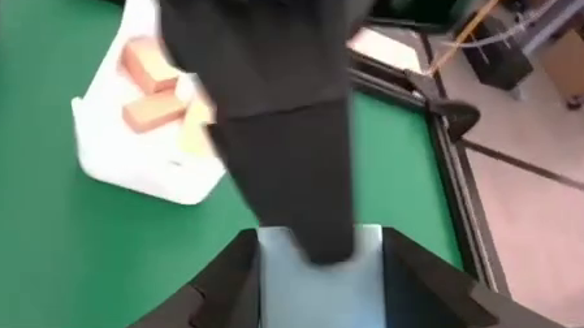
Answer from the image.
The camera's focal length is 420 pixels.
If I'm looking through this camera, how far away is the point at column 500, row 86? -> 288.2 centimeters.
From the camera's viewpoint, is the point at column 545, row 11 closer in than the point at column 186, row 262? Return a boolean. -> False
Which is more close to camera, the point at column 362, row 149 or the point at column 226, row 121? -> The point at column 226, row 121.
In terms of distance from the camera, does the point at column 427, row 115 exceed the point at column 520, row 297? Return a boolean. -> False
